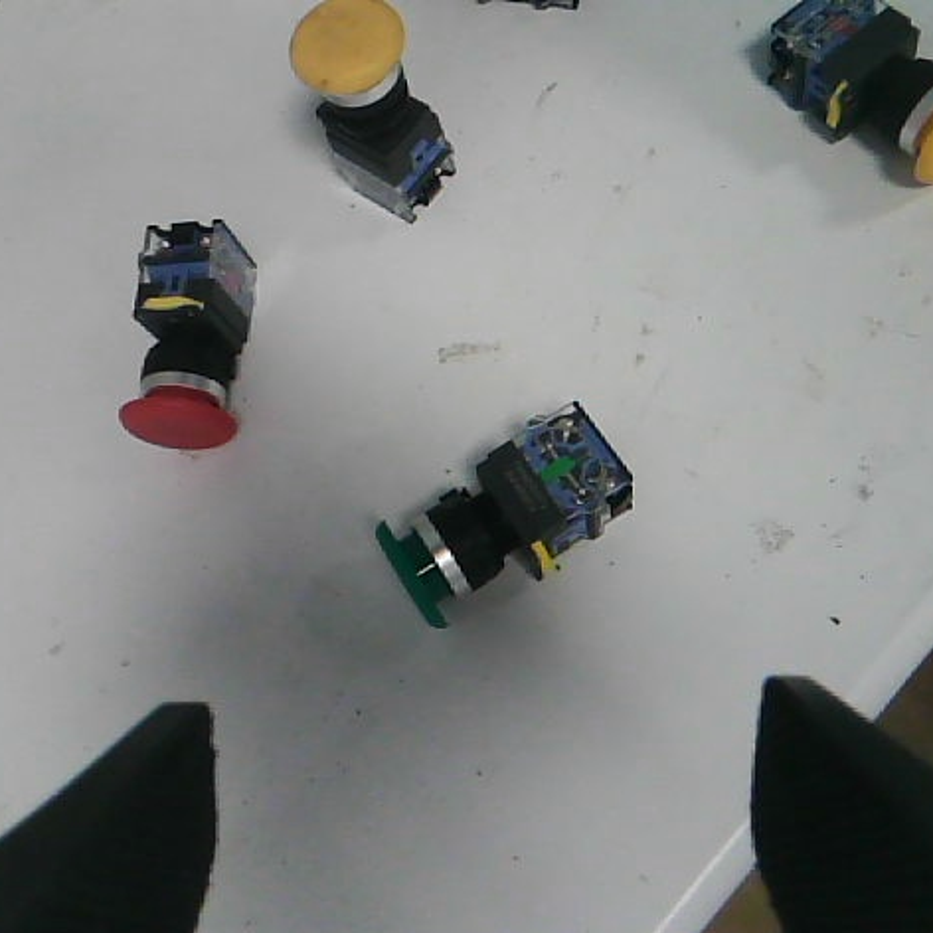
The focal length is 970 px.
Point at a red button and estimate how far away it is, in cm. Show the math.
Pixel: (174, 416)
Opposite edges: (122, 407), (236, 429)
Size in pixels = sqrt((236 - 122)^2 + (429 - 407)^2) = 116 px
Physical size ≈ 3.8 cm
Distance from the camera = focal length * physical size / size in pixels = 970 * 3.8 / 116 = 31.8 cm
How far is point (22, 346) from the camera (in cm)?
38.4
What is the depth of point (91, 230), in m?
0.399
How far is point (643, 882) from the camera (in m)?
0.279
